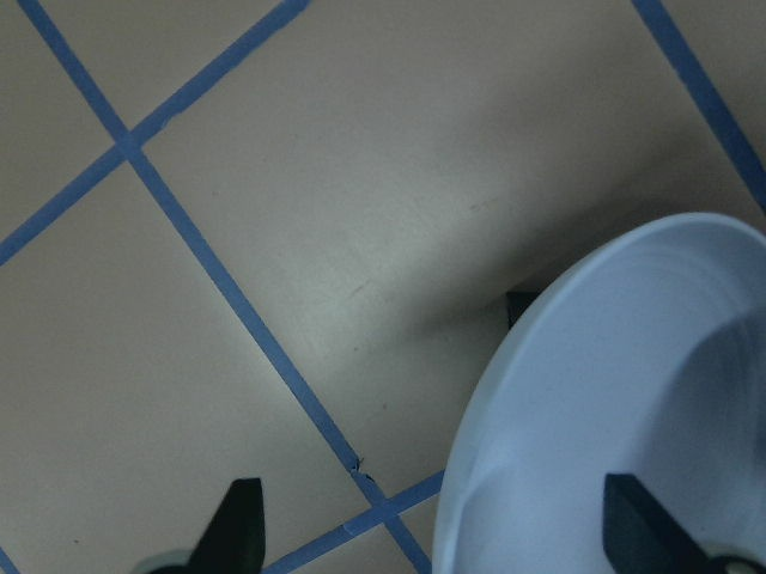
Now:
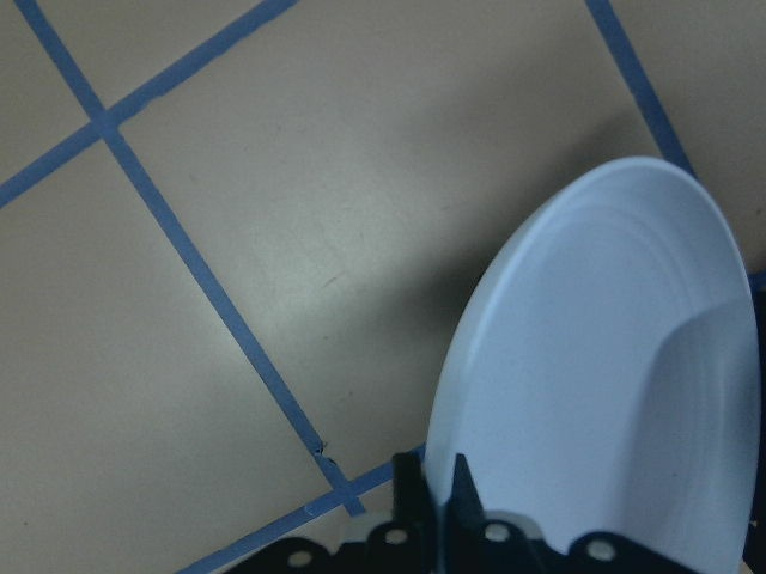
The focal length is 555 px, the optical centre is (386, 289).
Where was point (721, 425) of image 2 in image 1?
out of view
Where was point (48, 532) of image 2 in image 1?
[97, 551]
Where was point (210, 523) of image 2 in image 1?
hidden
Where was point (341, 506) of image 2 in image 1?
[381, 524]
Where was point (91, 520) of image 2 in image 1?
[136, 539]
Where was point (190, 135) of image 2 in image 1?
[210, 150]
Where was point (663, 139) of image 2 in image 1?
[711, 115]
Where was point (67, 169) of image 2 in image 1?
[96, 192]
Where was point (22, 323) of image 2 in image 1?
[62, 345]
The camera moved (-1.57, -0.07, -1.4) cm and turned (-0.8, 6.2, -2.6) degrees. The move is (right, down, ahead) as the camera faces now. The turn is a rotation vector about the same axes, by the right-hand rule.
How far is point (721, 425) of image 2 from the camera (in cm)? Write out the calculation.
In image 1: out of view, so can't triangulate
Depth by eye ≈ 25.1 cm
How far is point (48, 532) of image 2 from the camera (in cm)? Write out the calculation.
In image 1: (97, 551)
Lens distortion: small
Without the rotation = (97, 551) rotated by (0.8, -6.2, 2.6) degrees = (6, 543)
Parallax in x = 6 − 48 = -42 px
Pixels from centre = 6 − 386 = -380 px
Depth = (focal length × move right − pixels from centre × move ahead) ÷ parallax = (555 × (-1.57) − (-380) × (-1.4)) ÷ (-42) = (-871.35 − 532) ÷ (-42) = -1403.35 ÷ (-42) = 33.4 cm
